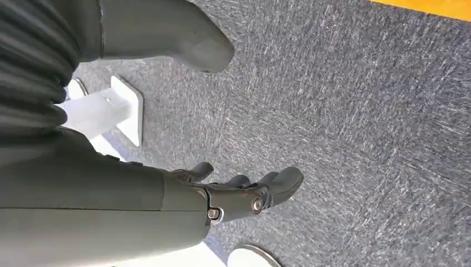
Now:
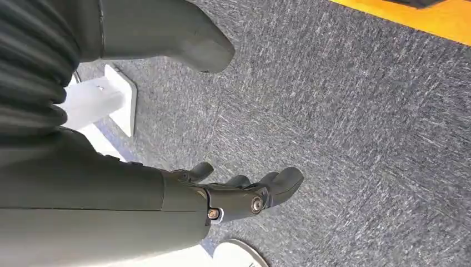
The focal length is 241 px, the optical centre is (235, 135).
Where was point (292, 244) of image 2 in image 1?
[309, 247]
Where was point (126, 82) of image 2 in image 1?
[133, 92]
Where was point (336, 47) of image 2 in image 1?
[342, 39]
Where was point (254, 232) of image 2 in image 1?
[268, 236]
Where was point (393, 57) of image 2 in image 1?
[403, 44]
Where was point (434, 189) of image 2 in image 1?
[458, 180]
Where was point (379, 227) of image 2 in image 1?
[401, 224]
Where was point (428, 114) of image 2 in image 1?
[446, 101]
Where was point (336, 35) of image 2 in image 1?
[342, 27]
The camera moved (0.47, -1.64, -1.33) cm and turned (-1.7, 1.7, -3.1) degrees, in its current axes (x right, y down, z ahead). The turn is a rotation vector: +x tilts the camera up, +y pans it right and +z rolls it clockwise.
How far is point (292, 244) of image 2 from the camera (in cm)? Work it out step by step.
Same point in image 1: (309, 247)
Lens distortion: small
Without the rotation = (309, 247) rotated by (1.7, -1.7, 3.1) degrees = (295, 241)
Parallax in x = 295 - 292 = 3 px, too small to triangulate
Estimated depth ~ 81.5 cm
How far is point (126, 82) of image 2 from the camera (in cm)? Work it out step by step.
Same point in image 1: (133, 92)
Lens distortion: small
Without the rotation = (133, 92) rotated by (1.7, -1.7, 3.1) degrees = (127, 78)
Parallax in y = 78 - 82 = -4 px, too small to triangulate
Estimated depth ~ 113.5 cm
